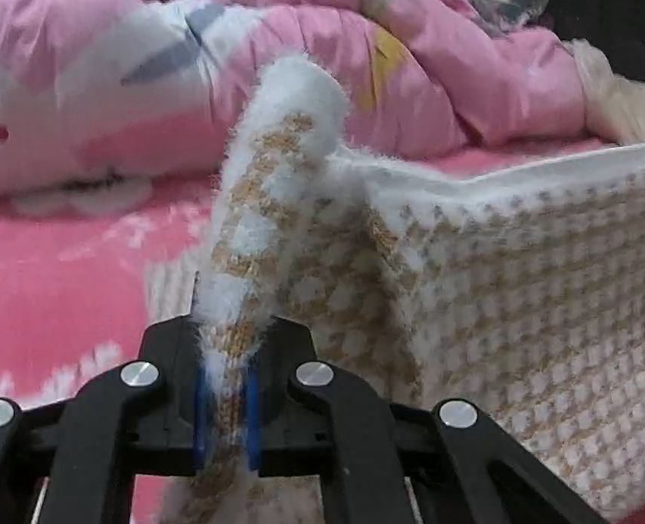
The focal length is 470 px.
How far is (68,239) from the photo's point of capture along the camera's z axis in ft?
1.50

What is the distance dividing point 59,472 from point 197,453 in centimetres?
2.4

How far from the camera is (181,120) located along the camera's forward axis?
0.48 metres

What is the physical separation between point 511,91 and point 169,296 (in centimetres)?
52.4

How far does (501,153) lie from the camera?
0.63 metres

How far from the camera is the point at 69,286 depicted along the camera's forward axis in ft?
1.27

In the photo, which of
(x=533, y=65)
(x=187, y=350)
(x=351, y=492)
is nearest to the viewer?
(x=351, y=492)

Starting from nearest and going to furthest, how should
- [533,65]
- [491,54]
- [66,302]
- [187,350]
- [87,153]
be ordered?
[187,350], [66,302], [87,153], [491,54], [533,65]

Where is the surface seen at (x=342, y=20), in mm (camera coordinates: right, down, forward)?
(35, -302, 536)

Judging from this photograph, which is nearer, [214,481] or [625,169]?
[214,481]

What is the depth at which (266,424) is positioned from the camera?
3.00 inches

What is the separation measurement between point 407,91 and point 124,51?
1.167ft

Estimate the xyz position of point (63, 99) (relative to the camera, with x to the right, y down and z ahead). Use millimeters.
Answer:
(-279, -172, 425)

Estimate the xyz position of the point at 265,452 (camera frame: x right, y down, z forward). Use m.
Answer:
(-0.008, 0.032, 0.072)

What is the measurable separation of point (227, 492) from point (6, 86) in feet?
1.67

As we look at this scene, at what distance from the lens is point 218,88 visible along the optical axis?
48.1 centimetres

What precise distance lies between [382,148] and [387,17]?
0.590 feet

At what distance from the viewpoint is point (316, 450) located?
7.3 cm

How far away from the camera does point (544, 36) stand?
2.399 feet

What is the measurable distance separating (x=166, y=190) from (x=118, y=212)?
0.07 m

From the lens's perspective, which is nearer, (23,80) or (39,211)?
(23,80)

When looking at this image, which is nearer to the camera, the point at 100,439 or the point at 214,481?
the point at 100,439

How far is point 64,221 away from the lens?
486 millimetres
